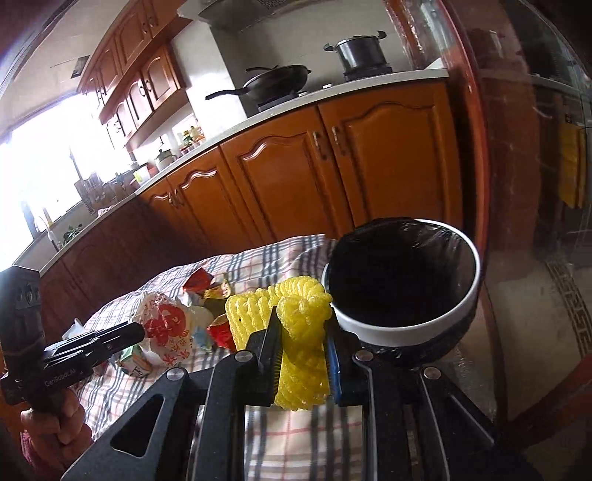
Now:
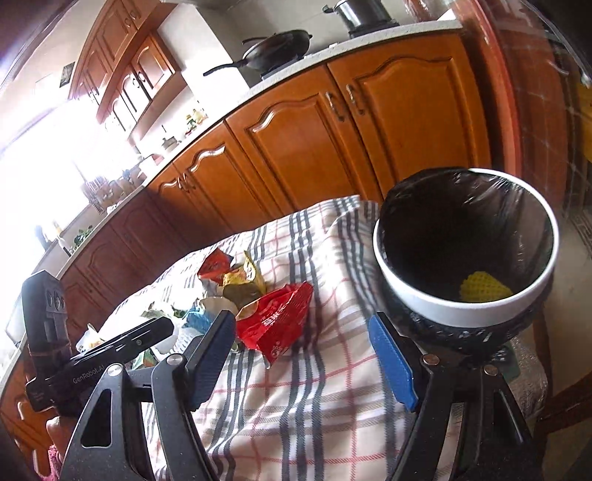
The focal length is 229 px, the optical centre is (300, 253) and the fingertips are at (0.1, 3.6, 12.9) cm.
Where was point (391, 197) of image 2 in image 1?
[345, 240]
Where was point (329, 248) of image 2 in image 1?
[289, 278]
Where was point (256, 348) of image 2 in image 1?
[225, 346]
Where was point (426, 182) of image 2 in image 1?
[378, 229]
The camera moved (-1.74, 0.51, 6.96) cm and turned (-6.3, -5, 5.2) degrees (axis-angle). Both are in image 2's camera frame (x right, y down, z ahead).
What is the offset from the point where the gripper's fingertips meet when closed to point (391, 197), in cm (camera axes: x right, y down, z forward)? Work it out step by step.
In image 1: (345, 240)
Lens distortion: too large to triangulate
Depth by eye ≈ 24.0 cm
Right of the camera ≈ 10.3 cm
Down from the camera ≈ -6.4 cm
From the fingertips = (right, down, depth) - fingertips = (10.3, -6.4, 24.0) - (0.1, 3.6, 12.9) = (10.2, -10.0, 11.1) cm
If I closed now, would that point be between the fingertips? no
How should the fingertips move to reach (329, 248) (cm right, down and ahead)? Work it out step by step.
In image 1: (289, 278)
Lens distortion: small
With the camera's turn undone = (289, 278) rotated by (6.3, 5, -5.2) degrees = (310, 253)
Parallax in x = 310 - 329 = -19 px
Pixels from centre = 310 - 300 = 10 px
Depth = (focal length × move right - pixels from centre × move ahead) / parallax = (229 × (-1.74) - 10 × 6.96) / (-19) = (-398.46 - 69.6) / (-19) = -468.06 / (-19) = 24.6 cm
Right of the camera = (x - centre x) × depth / focal length = (329 - 300) × 24.6 / 229 = 3.1 cm
Down from the camera = (y - centre y) × depth / focal length = (248 - 253) × 24.6 / 229 = -0.5 cm
From the fingertips = (right, down, depth) - fingertips = (3.1, -0.5, 24.6) - (0.1, 3.6, 12.9) = (3.0, -4.1, 11.7) cm
If I closed now, would that point be between the fingertips? no
